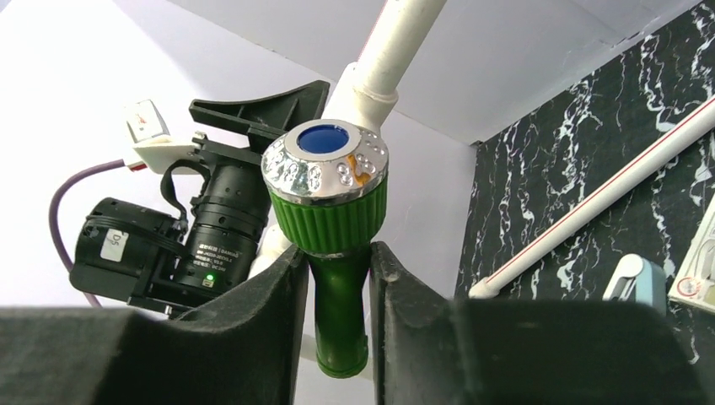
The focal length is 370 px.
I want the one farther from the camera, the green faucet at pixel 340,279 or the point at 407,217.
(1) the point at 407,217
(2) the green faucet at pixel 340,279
1
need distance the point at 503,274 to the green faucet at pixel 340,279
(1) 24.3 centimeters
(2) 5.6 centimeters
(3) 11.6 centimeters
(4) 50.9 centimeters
4
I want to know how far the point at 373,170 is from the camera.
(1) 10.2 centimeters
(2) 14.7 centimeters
1
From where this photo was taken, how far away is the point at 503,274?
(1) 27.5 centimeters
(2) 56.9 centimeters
2
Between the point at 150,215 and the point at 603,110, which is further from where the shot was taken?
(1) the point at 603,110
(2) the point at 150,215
1
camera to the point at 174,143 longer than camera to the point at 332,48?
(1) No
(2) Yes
1
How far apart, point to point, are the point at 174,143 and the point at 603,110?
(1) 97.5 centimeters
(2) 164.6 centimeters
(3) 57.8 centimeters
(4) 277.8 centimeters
3
